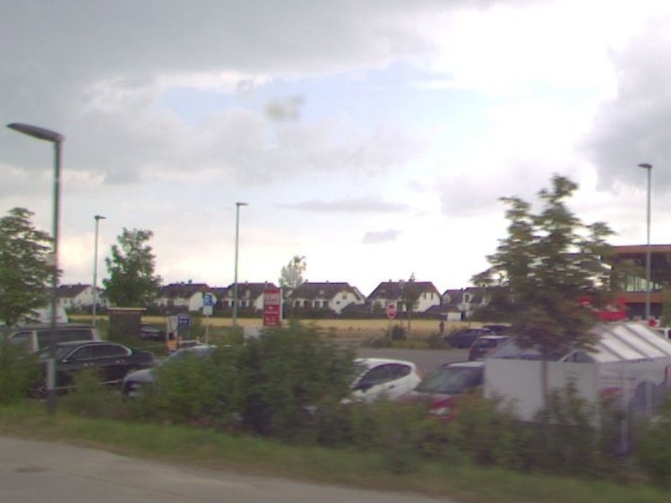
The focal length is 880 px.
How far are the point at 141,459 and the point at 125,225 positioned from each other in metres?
49.5

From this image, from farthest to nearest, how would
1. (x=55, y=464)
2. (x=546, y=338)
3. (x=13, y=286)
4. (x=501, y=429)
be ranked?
(x=13, y=286)
(x=546, y=338)
(x=501, y=429)
(x=55, y=464)

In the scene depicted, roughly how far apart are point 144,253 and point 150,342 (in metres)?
11.9

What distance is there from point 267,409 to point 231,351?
1.56 m

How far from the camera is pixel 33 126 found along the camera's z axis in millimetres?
13243

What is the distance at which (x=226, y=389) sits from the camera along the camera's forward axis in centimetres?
1526

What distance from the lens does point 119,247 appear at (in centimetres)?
6054

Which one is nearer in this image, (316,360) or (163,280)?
(316,360)

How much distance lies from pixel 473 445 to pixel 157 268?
1938 inches

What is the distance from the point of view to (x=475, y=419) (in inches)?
511

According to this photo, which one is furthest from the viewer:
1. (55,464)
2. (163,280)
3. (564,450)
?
(163,280)

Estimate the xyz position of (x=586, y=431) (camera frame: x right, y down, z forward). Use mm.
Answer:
(3314, 2297, 11180)

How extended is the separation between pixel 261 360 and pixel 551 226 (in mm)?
5700

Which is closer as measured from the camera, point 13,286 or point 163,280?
point 13,286

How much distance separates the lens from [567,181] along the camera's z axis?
13.8m

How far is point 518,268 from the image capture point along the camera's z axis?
520 inches

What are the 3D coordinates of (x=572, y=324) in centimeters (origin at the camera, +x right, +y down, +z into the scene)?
(372, 110, 1335)

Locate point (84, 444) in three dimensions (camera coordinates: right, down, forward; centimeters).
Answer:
(-297, 228, 1137)

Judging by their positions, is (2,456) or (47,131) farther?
(47,131)

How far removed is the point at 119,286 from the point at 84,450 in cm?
4838

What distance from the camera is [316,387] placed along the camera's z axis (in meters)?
13.8

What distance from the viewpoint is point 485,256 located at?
1303 centimetres

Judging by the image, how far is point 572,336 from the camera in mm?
13522
